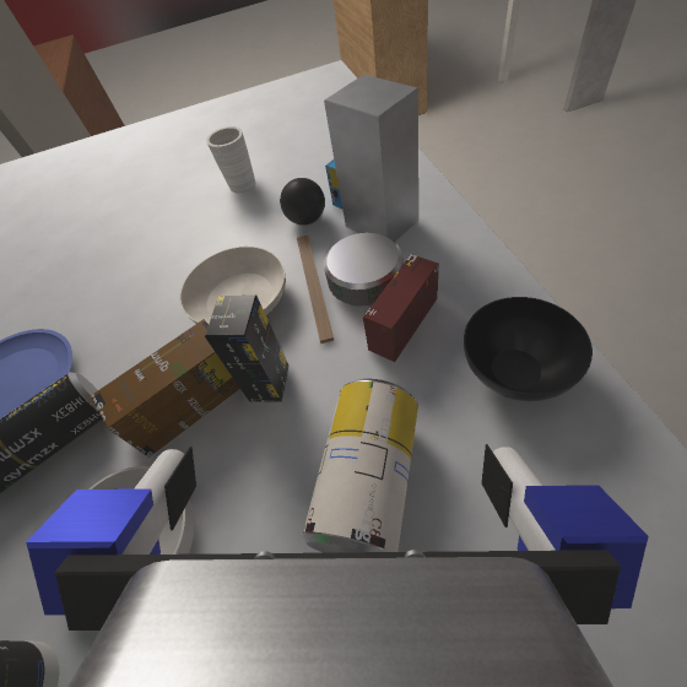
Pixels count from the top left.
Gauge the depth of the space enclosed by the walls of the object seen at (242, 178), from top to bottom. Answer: 70 mm.
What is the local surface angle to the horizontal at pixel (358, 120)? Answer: 90 deg.
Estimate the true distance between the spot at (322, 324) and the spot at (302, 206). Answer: 161 mm.
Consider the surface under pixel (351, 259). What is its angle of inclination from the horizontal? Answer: 0 deg.
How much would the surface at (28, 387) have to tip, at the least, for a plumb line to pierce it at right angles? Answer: 0 deg.
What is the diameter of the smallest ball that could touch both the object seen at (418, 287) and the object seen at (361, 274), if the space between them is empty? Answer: 11 mm.
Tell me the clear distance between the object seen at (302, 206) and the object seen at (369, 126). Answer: 28 mm.
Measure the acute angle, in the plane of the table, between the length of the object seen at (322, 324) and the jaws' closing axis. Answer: 78 deg.
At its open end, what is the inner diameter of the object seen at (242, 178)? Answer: 42 mm.
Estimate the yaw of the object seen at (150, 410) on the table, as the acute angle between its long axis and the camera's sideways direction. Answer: 40 deg.
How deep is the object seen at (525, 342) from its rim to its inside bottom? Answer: 42 mm.
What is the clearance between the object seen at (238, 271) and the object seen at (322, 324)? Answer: 26 mm.
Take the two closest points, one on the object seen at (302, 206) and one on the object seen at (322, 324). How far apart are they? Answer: 15 mm.
